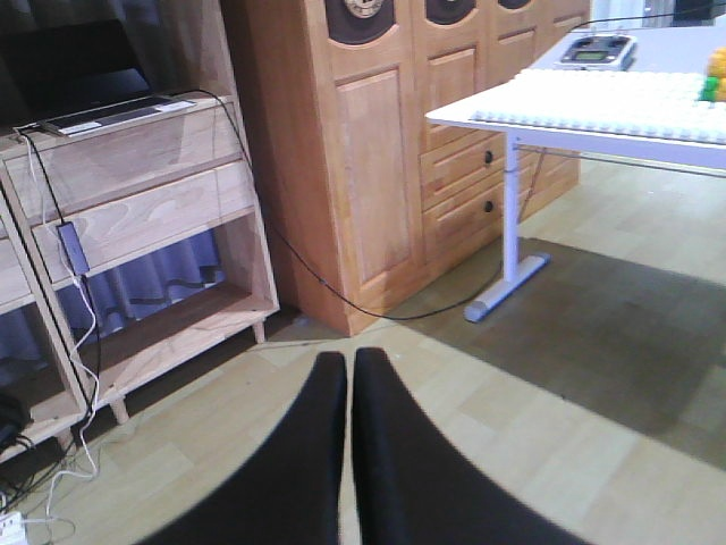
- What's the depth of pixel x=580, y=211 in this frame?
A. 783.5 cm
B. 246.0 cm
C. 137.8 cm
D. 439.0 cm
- B. 246.0 cm
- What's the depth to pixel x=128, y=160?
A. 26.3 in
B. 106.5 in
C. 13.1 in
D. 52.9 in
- D. 52.9 in
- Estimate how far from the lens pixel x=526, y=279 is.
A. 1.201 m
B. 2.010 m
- B. 2.010 m
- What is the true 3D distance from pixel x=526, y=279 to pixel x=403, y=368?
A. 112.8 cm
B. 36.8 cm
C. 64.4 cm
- C. 64.4 cm
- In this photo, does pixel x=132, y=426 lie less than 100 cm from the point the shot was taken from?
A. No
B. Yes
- A. No
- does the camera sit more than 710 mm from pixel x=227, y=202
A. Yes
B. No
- A. Yes
